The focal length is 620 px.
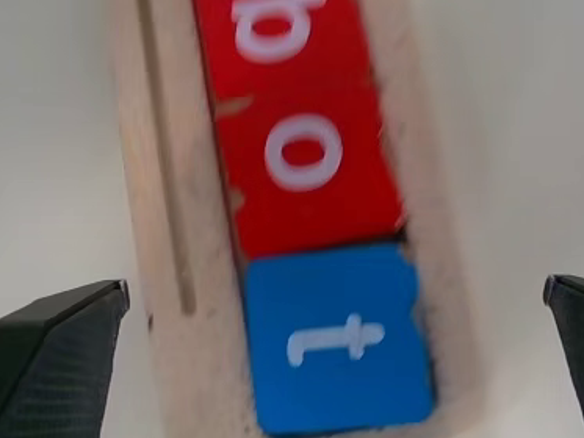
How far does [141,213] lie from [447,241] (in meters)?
0.060

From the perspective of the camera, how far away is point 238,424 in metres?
0.112

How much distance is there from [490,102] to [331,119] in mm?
39

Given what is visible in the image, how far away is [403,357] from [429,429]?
0.017 meters

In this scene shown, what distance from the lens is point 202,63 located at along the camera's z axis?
12.6 centimetres

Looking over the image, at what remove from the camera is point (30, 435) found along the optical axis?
67 millimetres

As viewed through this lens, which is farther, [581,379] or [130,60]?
[130,60]

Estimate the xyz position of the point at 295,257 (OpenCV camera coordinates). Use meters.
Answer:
(0.001, 0.007, 0.111)

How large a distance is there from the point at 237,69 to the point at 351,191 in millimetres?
33

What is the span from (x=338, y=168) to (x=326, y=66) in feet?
0.067

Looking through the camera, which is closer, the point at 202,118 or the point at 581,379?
the point at 581,379

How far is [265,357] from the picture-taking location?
0.357ft

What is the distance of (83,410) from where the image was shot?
0.272 ft

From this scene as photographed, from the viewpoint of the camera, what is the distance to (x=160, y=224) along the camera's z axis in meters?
0.121

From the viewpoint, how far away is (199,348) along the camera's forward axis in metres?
0.115

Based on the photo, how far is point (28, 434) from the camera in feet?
0.218

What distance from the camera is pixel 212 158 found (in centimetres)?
12.2

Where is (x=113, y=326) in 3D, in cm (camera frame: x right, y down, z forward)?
(-2.8, 1.7, 9.6)

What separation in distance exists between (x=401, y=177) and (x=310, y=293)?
0.028m

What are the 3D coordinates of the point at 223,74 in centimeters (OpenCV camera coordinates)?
(-1.3, -2.8, 12.1)
